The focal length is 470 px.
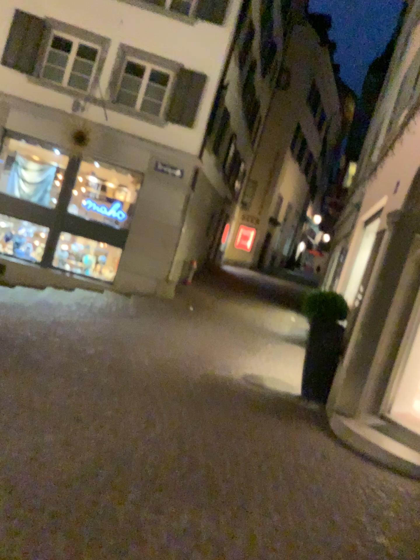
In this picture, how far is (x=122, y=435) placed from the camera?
3.39m

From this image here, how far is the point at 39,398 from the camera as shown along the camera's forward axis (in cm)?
376

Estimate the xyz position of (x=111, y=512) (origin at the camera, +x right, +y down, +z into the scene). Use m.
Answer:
(-0.49, 1.19, 2.34)

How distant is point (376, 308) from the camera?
498 centimetres

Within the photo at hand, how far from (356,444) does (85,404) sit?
2575 millimetres

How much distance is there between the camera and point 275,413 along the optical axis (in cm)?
496

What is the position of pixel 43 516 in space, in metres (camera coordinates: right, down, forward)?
(-0.76, 1.11, 2.15)

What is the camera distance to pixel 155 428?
12.1 ft

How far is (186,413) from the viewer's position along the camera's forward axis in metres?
4.26

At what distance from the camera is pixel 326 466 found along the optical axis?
12.5 feet

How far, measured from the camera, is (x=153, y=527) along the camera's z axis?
2.30 m

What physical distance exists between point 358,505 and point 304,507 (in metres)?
0.50

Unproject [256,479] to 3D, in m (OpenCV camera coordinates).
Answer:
(0.32, 1.39, 3.19)

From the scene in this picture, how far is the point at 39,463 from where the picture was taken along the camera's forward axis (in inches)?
105

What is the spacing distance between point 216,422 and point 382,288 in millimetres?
2214
